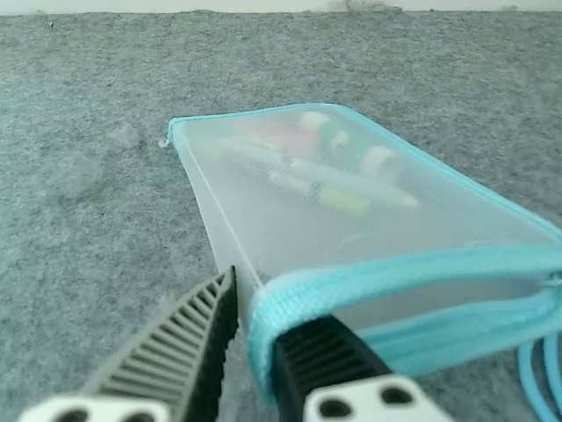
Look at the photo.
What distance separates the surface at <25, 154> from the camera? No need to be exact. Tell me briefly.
0.27 m.

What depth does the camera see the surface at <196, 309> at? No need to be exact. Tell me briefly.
Estimated at 0.11 m.

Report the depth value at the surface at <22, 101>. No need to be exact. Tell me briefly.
Roughly 0.31 m from the viewpoint.

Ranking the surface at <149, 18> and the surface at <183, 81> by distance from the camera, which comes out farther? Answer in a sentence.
The surface at <149, 18> is the more distant one.

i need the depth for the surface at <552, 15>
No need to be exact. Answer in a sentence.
It's 0.38 m away.

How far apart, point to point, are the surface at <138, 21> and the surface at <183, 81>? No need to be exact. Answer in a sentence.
It comes to 0.12 m.

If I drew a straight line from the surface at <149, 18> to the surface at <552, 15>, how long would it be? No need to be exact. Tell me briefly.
Roughly 0.39 m in a straight line.

